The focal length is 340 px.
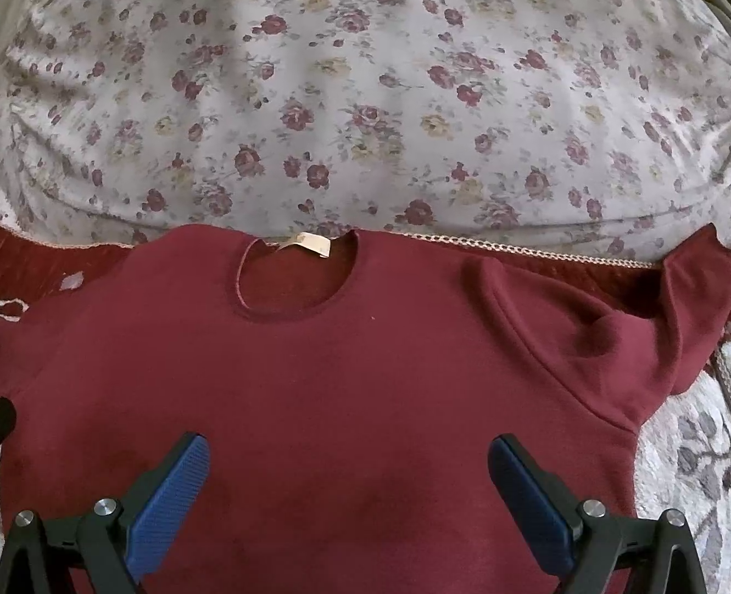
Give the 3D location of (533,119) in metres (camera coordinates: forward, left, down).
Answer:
(0.254, -0.155, -0.168)

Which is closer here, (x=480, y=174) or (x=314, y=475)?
(x=314, y=475)

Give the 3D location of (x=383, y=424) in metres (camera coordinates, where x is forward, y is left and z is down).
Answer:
(0.150, -0.009, 0.059)

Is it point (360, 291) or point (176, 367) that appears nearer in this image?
point (176, 367)

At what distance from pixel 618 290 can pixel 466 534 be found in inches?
11.16

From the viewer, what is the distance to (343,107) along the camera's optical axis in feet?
0.848

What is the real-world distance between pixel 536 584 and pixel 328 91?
1.161 ft

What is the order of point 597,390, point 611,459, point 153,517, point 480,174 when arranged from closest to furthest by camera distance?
point 153,517 < point 611,459 < point 597,390 < point 480,174

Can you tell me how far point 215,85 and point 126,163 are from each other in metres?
0.127

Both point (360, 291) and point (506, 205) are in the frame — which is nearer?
point (360, 291)

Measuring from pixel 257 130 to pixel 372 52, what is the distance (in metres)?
0.126

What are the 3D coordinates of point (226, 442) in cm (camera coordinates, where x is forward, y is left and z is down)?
(13.9, 6.6, 6.8)

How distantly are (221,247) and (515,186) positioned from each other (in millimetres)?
257

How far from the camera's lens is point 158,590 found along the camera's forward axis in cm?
7.7

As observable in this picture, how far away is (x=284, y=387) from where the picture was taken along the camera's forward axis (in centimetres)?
16.6

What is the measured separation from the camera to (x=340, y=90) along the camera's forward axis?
0.255 meters

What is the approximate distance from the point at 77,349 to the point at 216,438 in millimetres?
124

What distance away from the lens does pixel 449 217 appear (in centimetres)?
28.7

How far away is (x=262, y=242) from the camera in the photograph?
28.7 centimetres

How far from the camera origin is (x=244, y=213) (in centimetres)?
29.4

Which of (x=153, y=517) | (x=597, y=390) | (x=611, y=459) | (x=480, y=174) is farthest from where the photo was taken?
(x=480, y=174)

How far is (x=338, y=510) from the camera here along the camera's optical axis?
0.383 ft

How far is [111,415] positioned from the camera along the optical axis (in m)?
0.136
